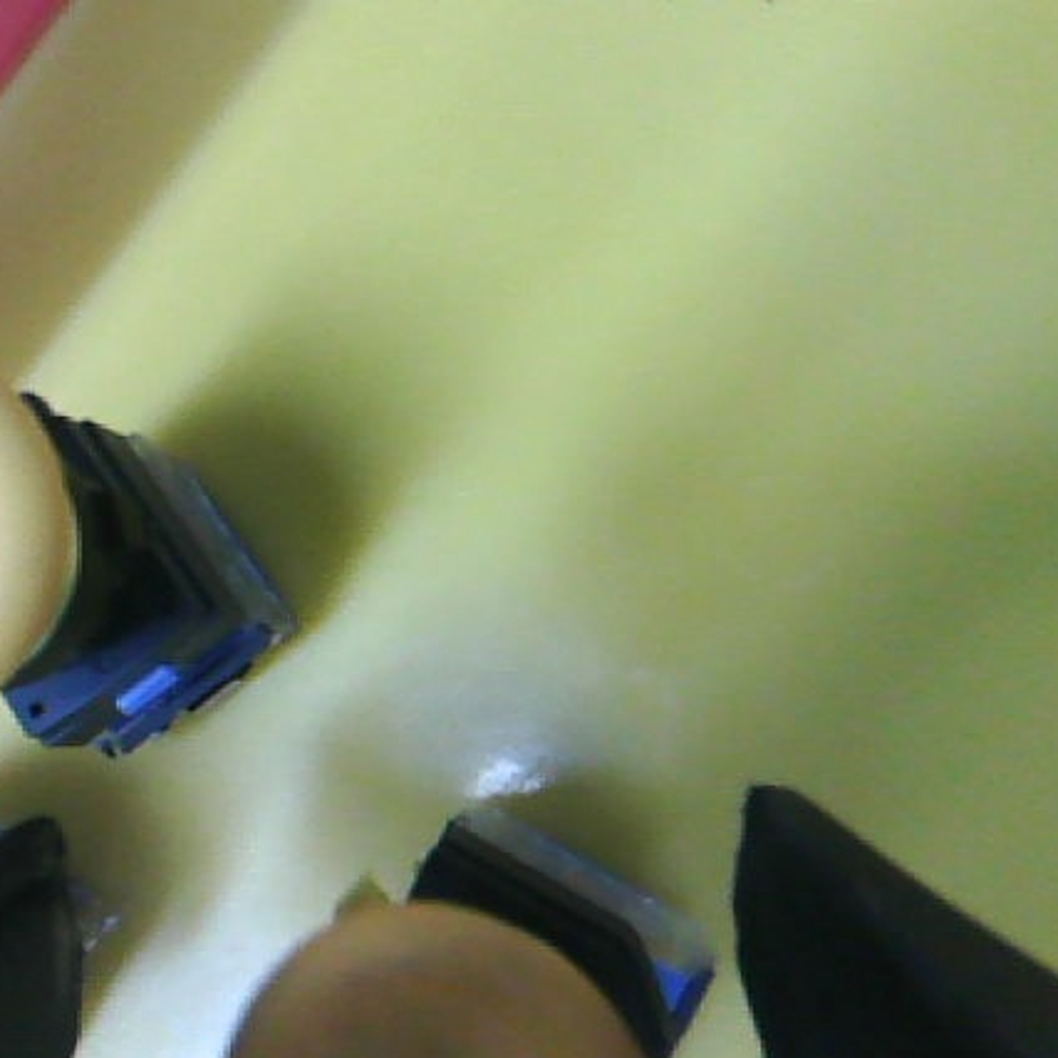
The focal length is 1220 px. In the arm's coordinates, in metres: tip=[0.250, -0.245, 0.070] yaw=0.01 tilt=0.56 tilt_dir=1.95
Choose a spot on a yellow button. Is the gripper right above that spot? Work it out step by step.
Yellow button: pixel (449, 1054)
Where the gripper would land: (422, 900)
Offset right in the image ≈ 0.007 m
Offset up in the image ≈ -0.010 m
Image right, in the arm's axes = (cos(yaw), sin(yaw)) = (cos(0.01), sin(0.01)) = (1.000, 0.010)
Image up, in the arm's axes = (-sin(yaw), cos(yaw)) = (-0.010, 1.000)
Move = offset right × image right + offset up × image up = 0.007 × (1.000, 0.010) + (-0.010) × (-0.010, 1.000) = (0.007, -0.010) m
New position = tip + move = (0.250, -0.245) + (0.007, -0.010) = (0.257, -0.255) m
Length of the move = √(0.007² + (-0.010)²) = 0.012 m
Lined up (within 0.02 m)? 0.012 < 0.02, so yes
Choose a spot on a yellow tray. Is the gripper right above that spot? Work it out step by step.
Yellow tray: pixel (796, 348)
Where the gripper would land: (422, 900)
Offset right in the image ≈ 0.044 m
Offset up in the image ≈ 0.070 m
Image right, in the arm's axes = (cos(yaw), sin(yaw)) = (cos(0.01), sin(0.01)) = (1.000, 0.010)
Image up, in the arm's axes = (-sin(yaw), cos(yaw)) = (-0.010, 1.000)
Move = offset right × image right + offset up × image up = 0.044 × (1.000, 0.010) + 0.070 × (-0.010, 1.000) = (0.043, 0.070) m
New position = tip + move = (0.250, -0.245) + (0.043, 0.070) = (0.293, -0.175) m
Length of the move = √(0.043² + 0.070²) = 0.082 m
Lined up (within 0.02 m)? 0.082 ≥ 0.02, so no
